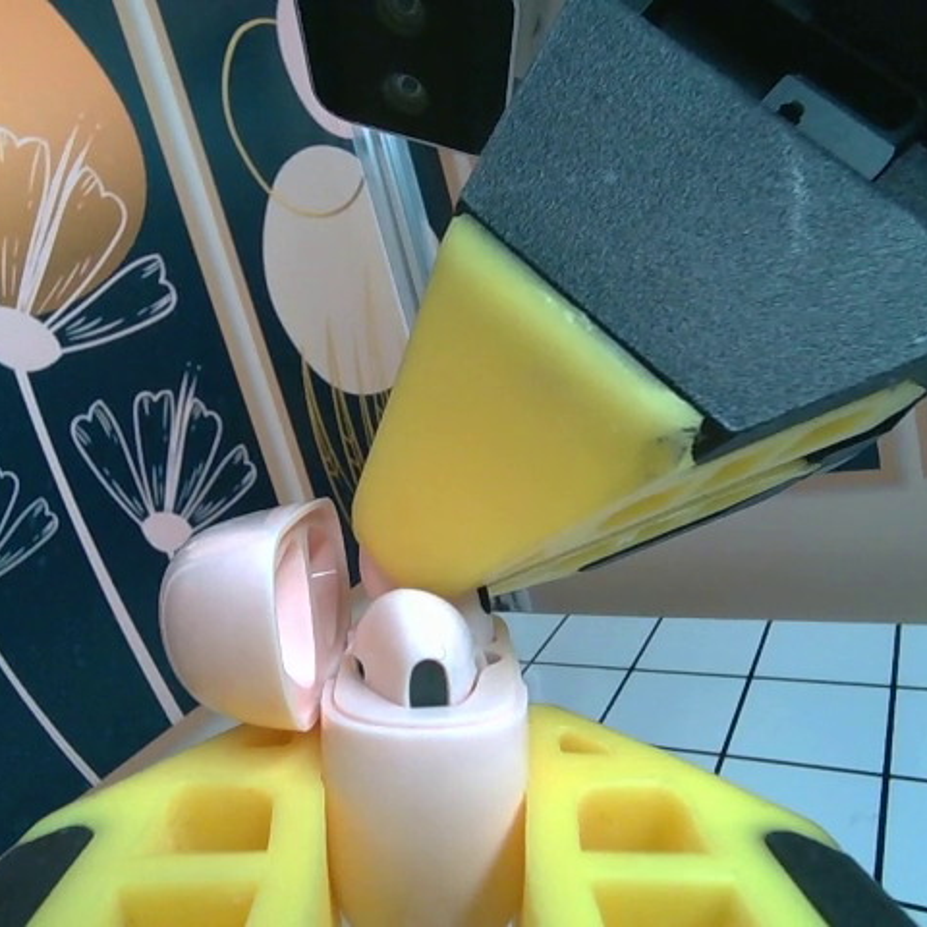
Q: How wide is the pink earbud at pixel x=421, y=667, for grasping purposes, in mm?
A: 12 mm
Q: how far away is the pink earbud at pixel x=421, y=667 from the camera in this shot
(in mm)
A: 70 mm
